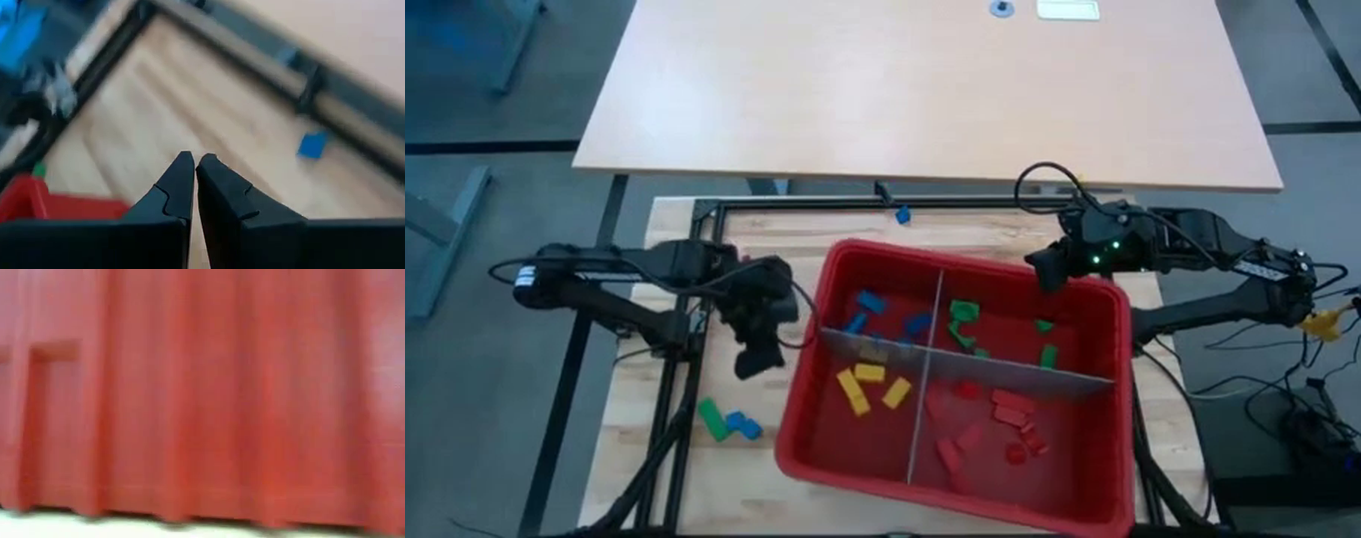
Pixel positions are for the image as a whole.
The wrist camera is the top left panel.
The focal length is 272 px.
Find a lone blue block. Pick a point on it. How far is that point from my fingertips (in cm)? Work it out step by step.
Where the fingertips would meet: pixel (199, 163), depth ~ 10.9 cm
Lone blue block: pixel (314, 145), depth ~ 34.6 cm
Forward = object depth - fingertip depth = 34.6 - 10.9 = 23.7 cm
Right of the fingertips ~ 17.2 cm
Down from the fingertips ~ 1.8 cm
Total distance = sqrt(forward**2 + right**2 + down**2) = sqrt(23.7**2 + 17.2**2 + 1.8**2) = 29.3 cm
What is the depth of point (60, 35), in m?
2.670
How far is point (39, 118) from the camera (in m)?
0.633
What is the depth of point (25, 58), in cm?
293.5
